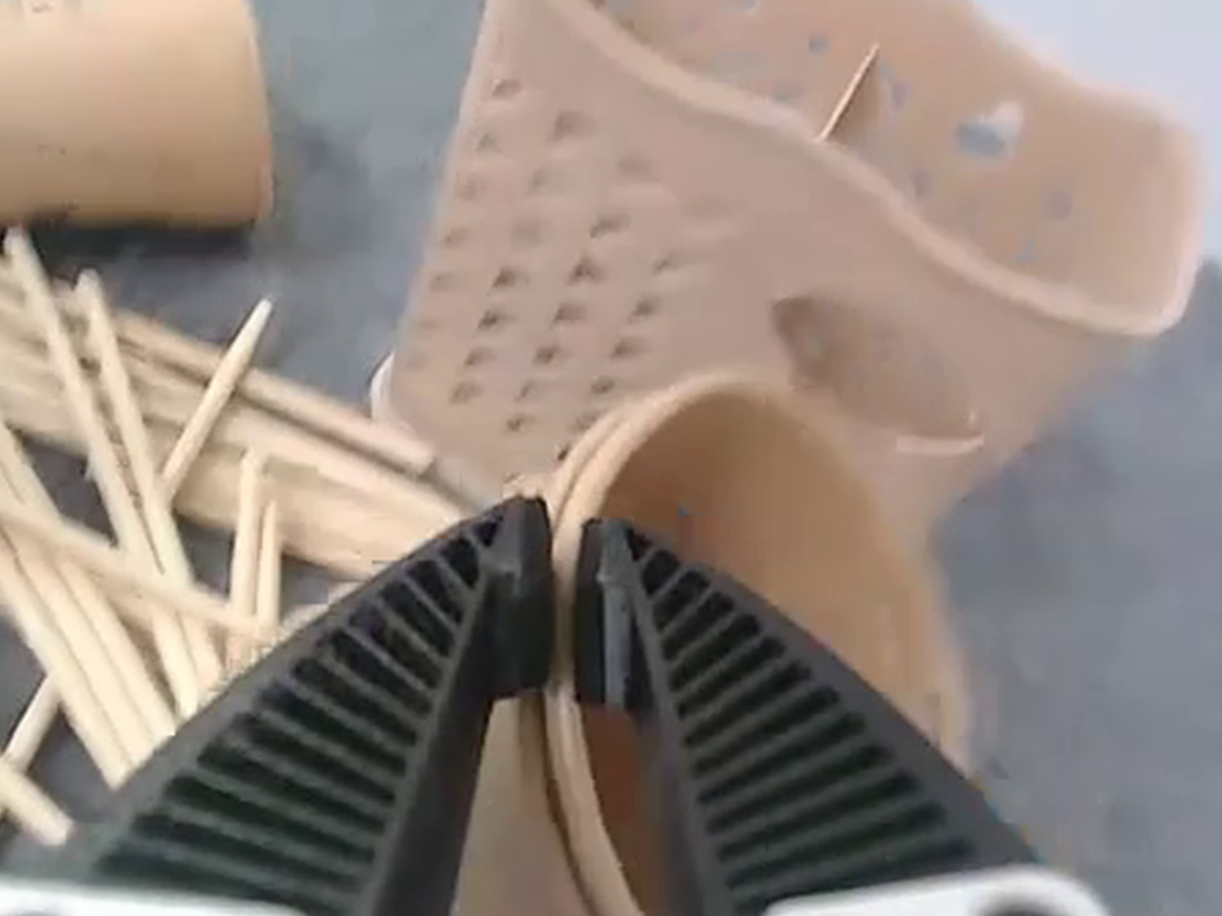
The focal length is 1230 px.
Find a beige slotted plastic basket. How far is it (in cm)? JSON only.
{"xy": [753, 149], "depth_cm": 22.8}
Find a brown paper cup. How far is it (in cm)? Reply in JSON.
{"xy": [91, 99], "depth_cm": 31.5}
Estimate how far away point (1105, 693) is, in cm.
35.7
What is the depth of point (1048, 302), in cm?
21.8
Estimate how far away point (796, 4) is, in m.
0.299
